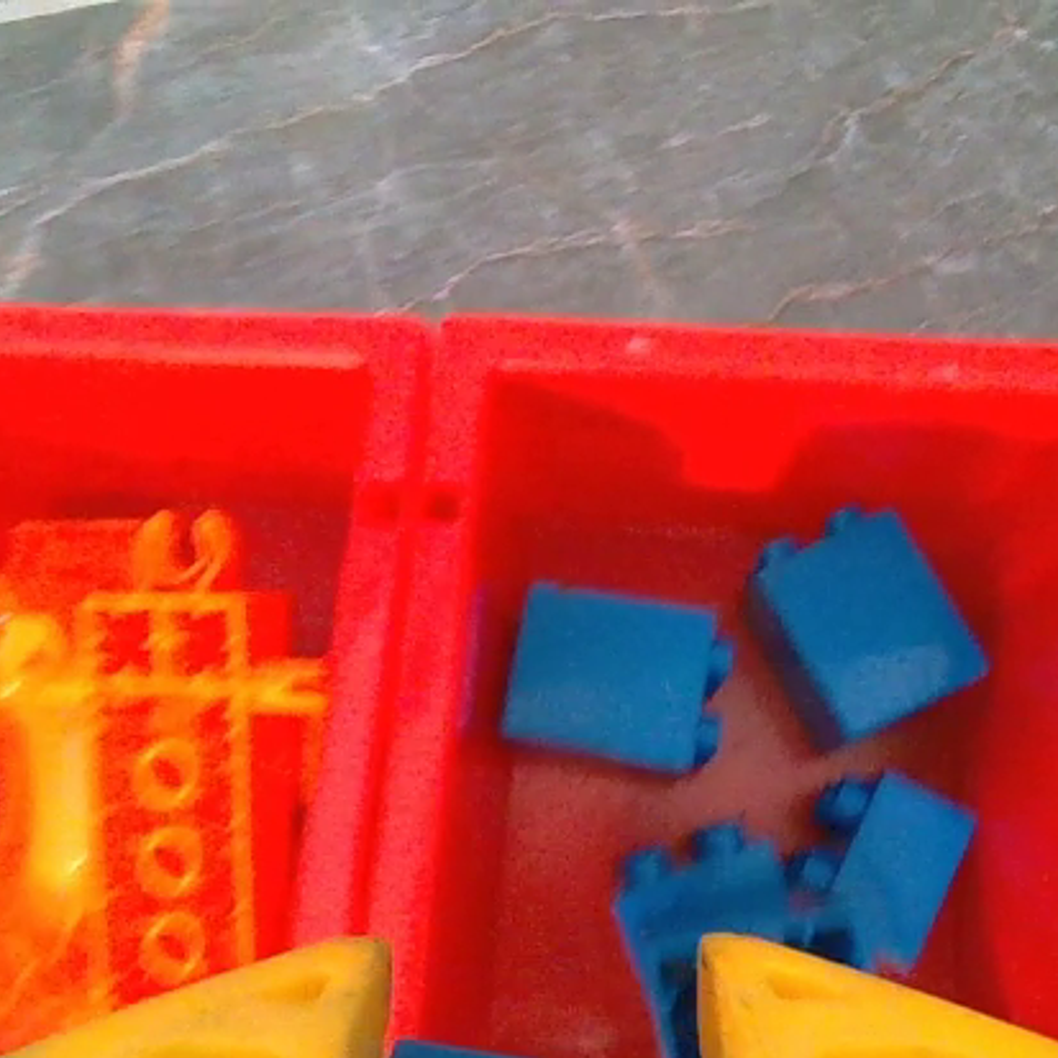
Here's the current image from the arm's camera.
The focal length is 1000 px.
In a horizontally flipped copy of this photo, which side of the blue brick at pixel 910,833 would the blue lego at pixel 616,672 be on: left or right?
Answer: right
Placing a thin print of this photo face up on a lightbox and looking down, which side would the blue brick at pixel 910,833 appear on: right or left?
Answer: right
